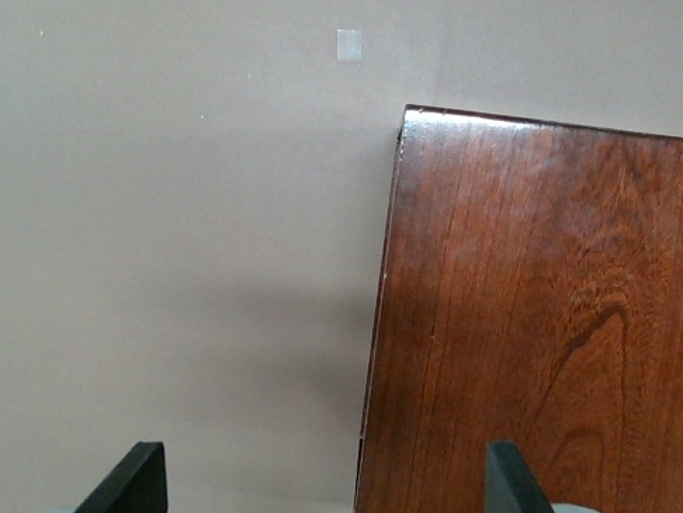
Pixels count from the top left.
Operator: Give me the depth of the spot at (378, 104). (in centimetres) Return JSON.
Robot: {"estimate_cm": 55.0}
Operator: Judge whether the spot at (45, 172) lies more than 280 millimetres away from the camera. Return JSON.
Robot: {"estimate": true}
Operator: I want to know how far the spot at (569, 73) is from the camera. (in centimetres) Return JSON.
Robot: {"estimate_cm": 53.4}
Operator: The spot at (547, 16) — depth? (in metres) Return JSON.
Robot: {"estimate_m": 0.527}
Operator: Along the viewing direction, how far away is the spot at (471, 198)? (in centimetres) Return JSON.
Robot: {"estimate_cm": 35.2}
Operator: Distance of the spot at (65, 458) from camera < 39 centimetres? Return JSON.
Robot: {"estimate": false}
